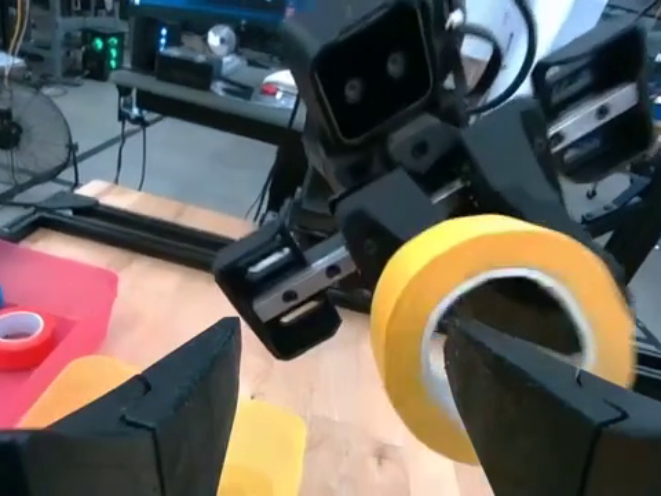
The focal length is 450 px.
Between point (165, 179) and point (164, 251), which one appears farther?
point (165, 179)

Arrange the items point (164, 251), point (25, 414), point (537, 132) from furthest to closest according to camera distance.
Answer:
1. point (164, 251)
2. point (25, 414)
3. point (537, 132)

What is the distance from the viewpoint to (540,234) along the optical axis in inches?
4.01

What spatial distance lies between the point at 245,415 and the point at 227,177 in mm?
2719

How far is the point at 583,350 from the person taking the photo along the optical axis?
11.1 centimetres

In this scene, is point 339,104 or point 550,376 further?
point 339,104

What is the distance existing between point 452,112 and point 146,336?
390 millimetres

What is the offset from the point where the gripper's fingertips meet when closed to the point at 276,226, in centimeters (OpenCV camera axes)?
(-2.3, -2.8, 5.7)

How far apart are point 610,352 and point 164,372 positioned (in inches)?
4.00

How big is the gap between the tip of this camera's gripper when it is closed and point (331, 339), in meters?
0.428

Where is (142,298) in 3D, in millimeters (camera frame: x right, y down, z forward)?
(-218, 58, 499)

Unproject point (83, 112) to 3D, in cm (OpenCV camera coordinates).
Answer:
(-197.7, -108.5, 341.7)

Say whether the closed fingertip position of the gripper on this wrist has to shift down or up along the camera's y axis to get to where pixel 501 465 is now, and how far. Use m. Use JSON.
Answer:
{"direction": "down", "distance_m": 0.019}

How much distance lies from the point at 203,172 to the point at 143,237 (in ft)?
7.857

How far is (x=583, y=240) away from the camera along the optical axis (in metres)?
0.123

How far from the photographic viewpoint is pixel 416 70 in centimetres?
16.8

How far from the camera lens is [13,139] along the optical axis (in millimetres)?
2051

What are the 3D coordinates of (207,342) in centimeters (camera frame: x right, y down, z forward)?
(-2.5, 1.9, 8.8)

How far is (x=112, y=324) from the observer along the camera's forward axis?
0.452 m

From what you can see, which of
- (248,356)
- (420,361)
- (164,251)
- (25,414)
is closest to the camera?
(420,361)

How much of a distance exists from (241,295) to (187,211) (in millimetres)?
562

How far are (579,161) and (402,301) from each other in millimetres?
136

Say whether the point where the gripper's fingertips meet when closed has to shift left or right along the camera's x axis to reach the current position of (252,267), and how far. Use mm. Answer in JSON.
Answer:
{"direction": "left", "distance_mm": 32}

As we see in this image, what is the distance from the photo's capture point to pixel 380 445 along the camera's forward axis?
41.6 centimetres

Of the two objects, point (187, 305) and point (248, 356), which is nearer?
point (248, 356)

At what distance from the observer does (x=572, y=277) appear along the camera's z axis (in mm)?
105

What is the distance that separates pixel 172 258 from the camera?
576mm
